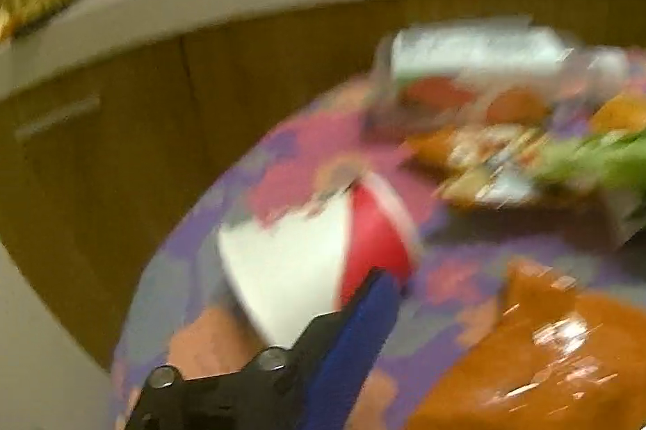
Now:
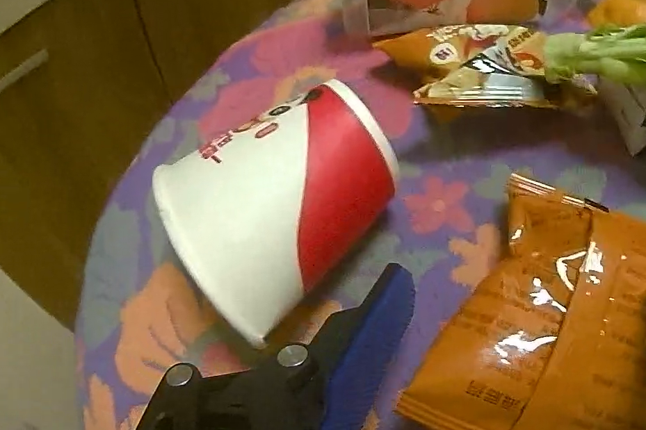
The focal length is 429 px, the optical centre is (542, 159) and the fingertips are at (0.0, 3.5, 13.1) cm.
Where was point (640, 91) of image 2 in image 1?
[626, 191]
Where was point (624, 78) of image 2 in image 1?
[612, 180]
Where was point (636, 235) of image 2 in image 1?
[615, 311]
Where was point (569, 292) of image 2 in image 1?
[552, 350]
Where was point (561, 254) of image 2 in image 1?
[548, 322]
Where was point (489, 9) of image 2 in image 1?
[504, 113]
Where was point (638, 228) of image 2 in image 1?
[618, 306]
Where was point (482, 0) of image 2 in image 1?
[497, 106]
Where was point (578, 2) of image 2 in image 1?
[585, 104]
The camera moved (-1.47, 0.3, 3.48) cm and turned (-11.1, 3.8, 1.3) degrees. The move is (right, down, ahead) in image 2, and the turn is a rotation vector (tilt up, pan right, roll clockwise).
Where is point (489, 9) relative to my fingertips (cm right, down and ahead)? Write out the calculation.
Same point in image 1: (504, 113)
Lens distortion: too large to triangulate
Depth by eye ~ 24.2 cm
Right of the camera ~ -3.1 cm
Down from the camera ~ -8.9 cm
From the fingertips = (right, down, depth) - fingertips = (-3.1, -8.9, 24.2) - (0.0, 3.5, 13.1) = (-3.1, -12.4, 11.1) cm
Between the fingers? no
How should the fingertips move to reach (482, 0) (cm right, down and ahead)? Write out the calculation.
Same point in image 1: (497, 106)
Lens distortion: too large to triangulate
Depth by eye ~ 23.6 cm
Right of the camera ~ -3.5 cm
Down from the camera ~ -9.3 cm
From the fingertips = (right, down, depth) - fingertips = (-3.5, -9.3, 23.6) - (0.0, 3.5, 13.1) = (-3.5, -12.8, 10.5) cm
Between the fingers? no
